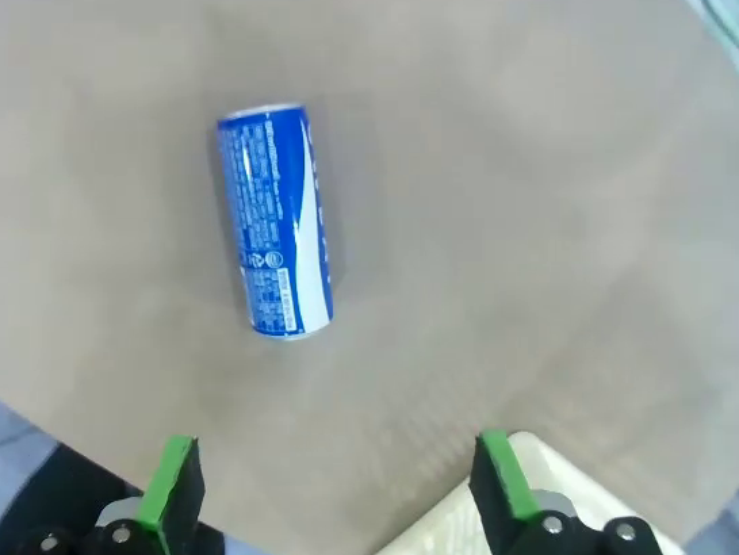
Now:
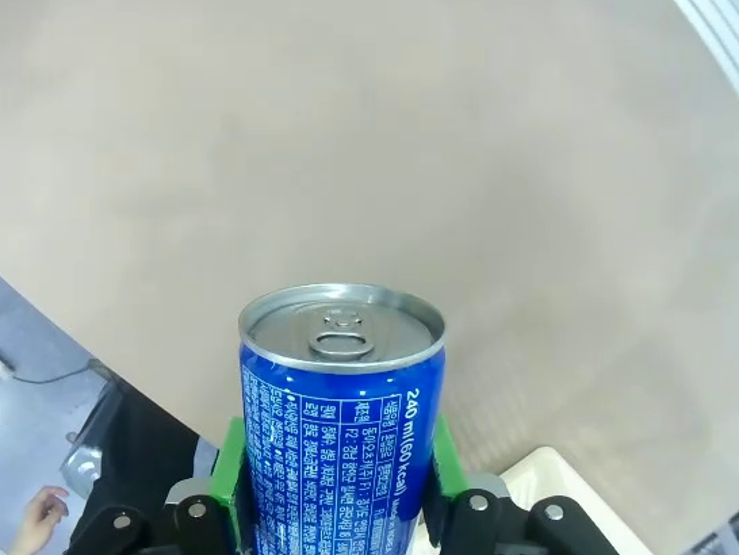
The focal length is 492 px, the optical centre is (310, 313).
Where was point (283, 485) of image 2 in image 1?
moved
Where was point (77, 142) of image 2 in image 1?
out of view
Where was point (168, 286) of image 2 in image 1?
[42, 294]
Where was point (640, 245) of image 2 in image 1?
[592, 167]
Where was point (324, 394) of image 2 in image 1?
moved
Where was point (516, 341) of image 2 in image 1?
[459, 306]
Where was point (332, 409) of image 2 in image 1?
moved
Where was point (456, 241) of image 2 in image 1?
[362, 189]
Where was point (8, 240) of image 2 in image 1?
out of view
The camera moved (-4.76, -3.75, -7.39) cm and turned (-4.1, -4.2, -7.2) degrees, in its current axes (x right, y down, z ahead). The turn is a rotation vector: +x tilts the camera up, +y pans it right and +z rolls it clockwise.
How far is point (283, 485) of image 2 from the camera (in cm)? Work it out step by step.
In image 1: it moved, so can't triangulate
Estimated depth ≈ 11.5 cm
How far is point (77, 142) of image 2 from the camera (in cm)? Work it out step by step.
In image 1: out of view, so can't triangulate
Estimated depth ≈ 36.7 cm
